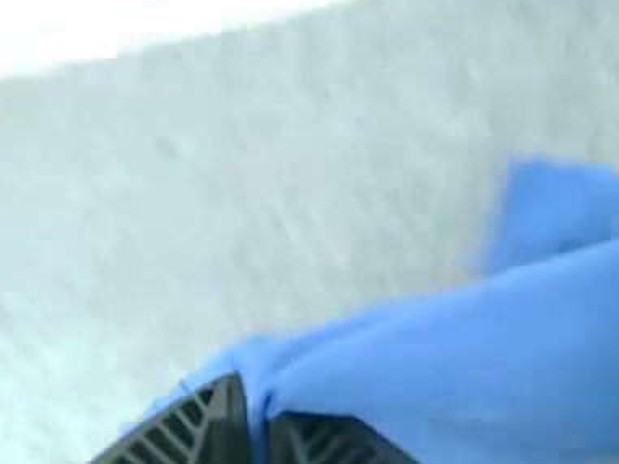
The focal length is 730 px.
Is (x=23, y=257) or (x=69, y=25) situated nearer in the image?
(x=23, y=257)

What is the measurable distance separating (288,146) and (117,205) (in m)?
0.122

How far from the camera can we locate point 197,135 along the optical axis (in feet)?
1.593

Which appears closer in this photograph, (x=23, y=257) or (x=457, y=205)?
(x=457, y=205)

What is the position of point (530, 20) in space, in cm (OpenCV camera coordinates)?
(12.8, -12.2, 43.5)

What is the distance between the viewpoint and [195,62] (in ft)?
1.695

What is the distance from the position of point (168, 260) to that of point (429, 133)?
17.4 cm

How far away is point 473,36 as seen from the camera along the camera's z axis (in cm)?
44.4

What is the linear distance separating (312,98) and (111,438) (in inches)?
9.37

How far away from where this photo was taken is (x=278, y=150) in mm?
457

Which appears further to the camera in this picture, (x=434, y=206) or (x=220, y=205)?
(x=220, y=205)

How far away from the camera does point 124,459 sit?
0.343 feet

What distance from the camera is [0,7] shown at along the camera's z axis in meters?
0.553

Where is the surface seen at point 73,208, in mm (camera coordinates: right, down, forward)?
(-160, -16, 496)

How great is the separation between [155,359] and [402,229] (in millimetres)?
160

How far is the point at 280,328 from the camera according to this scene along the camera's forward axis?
15.82 inches

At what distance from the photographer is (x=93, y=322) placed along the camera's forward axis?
1.468 ft
